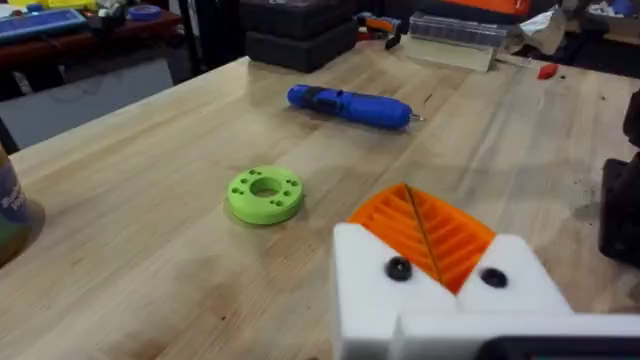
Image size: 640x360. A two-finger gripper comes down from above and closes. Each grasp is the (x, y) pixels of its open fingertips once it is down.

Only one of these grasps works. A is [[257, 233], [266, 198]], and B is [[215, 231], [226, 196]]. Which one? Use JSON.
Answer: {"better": "A", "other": "finger_hits_object"}

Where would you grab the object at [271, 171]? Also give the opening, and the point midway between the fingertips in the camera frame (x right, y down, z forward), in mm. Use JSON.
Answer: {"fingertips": [[266, 195], [313, 201]], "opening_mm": 57, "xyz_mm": [-32, 18, 433]}

